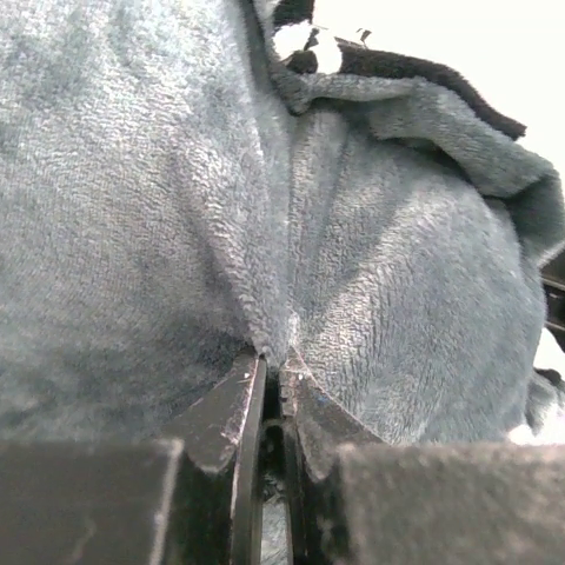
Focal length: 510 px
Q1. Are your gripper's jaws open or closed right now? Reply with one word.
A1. Closed

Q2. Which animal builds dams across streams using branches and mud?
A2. Beavers build dams across streams with branches and mud.

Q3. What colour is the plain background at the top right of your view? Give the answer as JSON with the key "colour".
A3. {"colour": "white"}

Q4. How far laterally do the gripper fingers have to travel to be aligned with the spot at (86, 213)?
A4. 4.5 cm left

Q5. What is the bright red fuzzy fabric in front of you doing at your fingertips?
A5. The fabric is grey, not red; it's bunched up there.

